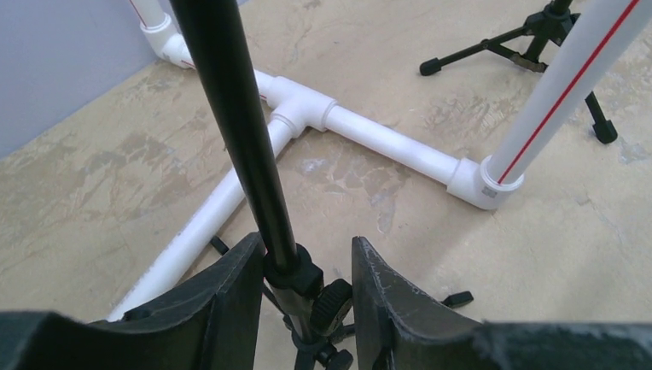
How far off is the surface at 39,143 from the surface at 204,101? Report lengths in millimeters.

176 millimeters.

Is the surface at 39,143 less than 200 millimeters from the camera? Yes or no?

No.

Estimate, in the real 3D scene, the distance from the surface at 381,82 to the surface at 70,352. Report lengths in millimeters.

394 millimeters.

Of the surface at 70,352 and the surface at 366,125, which one is farther from the camera?

The surface at 366,125.

Check: the surface at 204,101 nearer than 160 millimeters to camera? Yes or no?

No.

Quick sanity check: the surface at 381,82 more than 200 millimeters out from the camera? Yes or no?

Yes.

How far is the surface at 640,195 from where the picture was taken? Report lengths in millimeters.

324 millimeters.

Tell me if the surface at 21,128 is beyond 300 millimeters from the camera. Yes or no?

Yes.

